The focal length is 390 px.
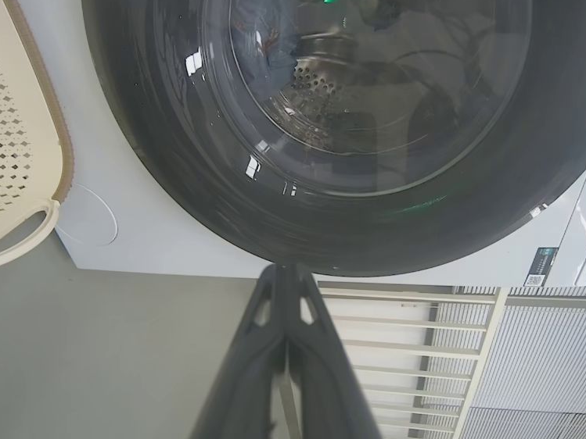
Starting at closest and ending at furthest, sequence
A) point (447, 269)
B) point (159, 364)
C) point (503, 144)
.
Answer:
point (503, 144), point (447, 269), point (159, 364)

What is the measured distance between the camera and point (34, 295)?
52.6 cm

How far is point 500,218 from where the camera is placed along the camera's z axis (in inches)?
14.48

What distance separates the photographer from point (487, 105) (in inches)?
13.74

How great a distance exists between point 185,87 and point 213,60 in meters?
0.05

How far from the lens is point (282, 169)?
42.0 centimetres

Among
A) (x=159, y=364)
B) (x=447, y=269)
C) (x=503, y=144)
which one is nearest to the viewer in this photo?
(x=503, y=144)

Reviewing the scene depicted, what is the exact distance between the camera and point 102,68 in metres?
0.34

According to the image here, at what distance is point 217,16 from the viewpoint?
0.36 meters

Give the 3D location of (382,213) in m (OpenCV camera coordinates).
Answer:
(0.095, -0.006, 0.402)

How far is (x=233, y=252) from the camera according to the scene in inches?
19.80

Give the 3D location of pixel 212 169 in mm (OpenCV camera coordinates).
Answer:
(-81, -51, 387)

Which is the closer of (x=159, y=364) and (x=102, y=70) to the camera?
(x=102, y=70)

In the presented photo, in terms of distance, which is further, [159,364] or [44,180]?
[159,364]

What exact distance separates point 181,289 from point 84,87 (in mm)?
649

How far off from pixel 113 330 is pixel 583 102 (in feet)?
2.47

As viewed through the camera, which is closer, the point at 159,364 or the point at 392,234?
the point at 392,234

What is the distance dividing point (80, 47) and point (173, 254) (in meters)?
0.27

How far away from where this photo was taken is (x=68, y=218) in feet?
1.69

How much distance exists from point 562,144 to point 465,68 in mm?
108

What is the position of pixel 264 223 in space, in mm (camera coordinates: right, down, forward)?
(-31, 5, 413)

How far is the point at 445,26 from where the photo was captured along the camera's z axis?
34.0 cm

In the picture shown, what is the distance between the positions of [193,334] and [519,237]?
0.84m
